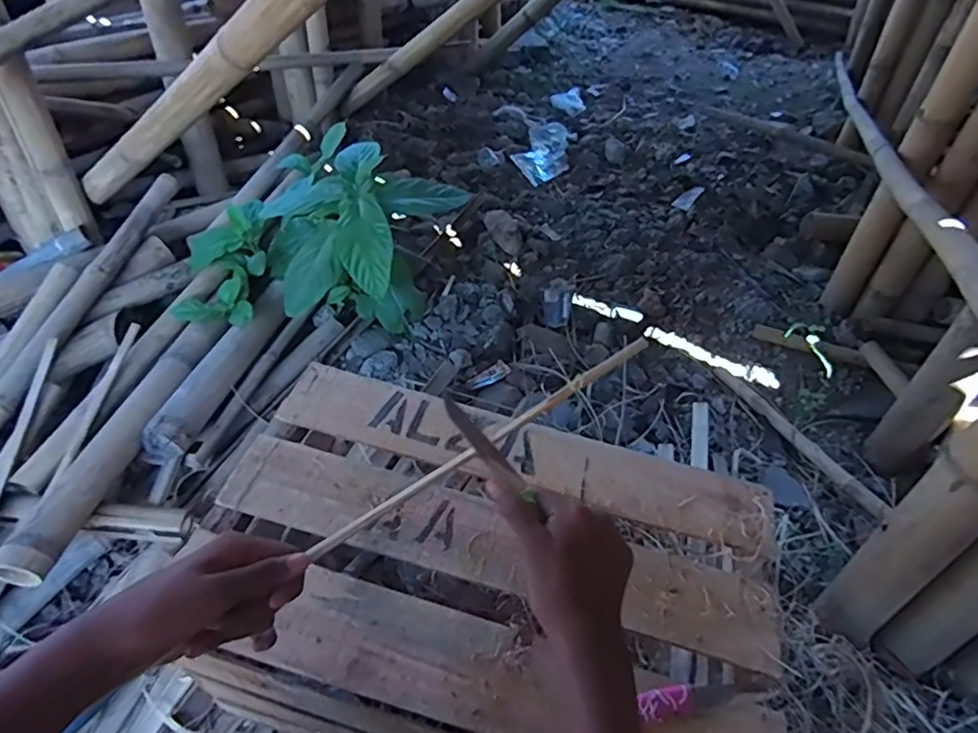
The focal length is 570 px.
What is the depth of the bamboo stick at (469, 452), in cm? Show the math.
Opposite edges: (309, 556), (646, 340)
Actual size ≈ 31.4 cm
Size in the image = √((646 - 309)² + (556 - 340)²) = 400 px
Depth = focal length · actual size / size in the image = 570 · 31.4 / 400 = 44.7 cm
